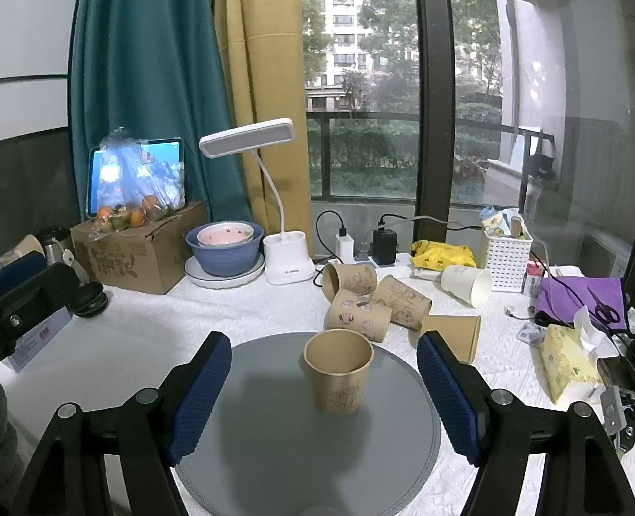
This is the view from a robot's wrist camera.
Please report the distance between the lens and point (341, 488). (Unit: centimeters) A rough figure will do.

22

is the camera less than 40 centimetres away from point (382, 472)

yes

what is distance of the tissue pack at (568, 362) to the camera
(Unit: centimeters) A rough figure will do.

27

Is the round grey mat at (279, 464) more distant from the camera than 15 centimetres?

yes

What's the distance from my viewpoint to the white desk lamp at (286, 261)? (Unit: centimeters) A rough figure will do.

63

Quick sanity check: the cardboard box at (140, 246) more than 30 centimetres out from the camera?

yes

As seen in the photo, which lies farther from the camera: the white basket at (509, 256) or point (209, 160)?

point (209, 160)

depth from camera for point (218, 153)
(Unit: centimeters) A rough figure will do.

45

